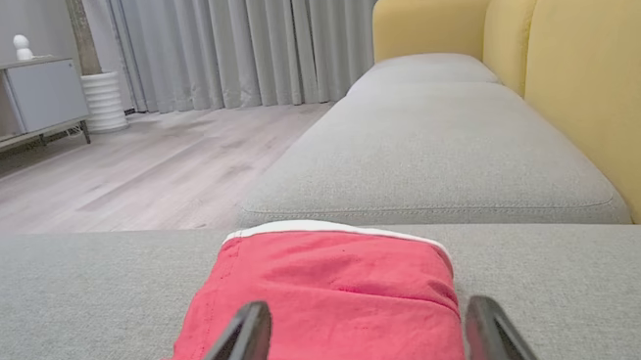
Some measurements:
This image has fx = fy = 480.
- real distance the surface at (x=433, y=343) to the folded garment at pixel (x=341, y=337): 4.7 cm
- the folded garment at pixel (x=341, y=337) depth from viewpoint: 23.6 cm
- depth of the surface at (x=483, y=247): 39.4 cm
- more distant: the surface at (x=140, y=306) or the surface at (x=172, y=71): the surface at (x=172, y=71)
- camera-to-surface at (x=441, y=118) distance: 98.9 cm
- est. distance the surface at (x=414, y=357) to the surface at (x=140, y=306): 22.1 cm
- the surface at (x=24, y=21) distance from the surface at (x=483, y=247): 356.8 cm
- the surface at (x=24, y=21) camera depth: 324.7 cm
